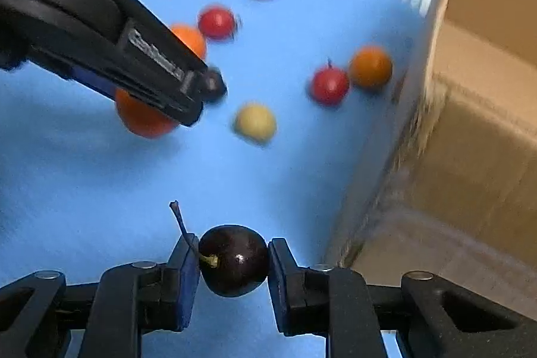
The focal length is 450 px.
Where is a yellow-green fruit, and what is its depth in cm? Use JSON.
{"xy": [256, 123], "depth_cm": 29.0}
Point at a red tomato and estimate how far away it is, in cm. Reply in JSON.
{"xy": [216, 21], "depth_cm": 37.4}
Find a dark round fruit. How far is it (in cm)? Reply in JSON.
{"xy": [233, 254], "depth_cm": 12.9}
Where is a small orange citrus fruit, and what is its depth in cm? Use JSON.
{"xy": [372, 66], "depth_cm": 36.3}
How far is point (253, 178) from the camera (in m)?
0.278
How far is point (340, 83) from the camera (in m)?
0.337
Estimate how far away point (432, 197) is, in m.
0.159
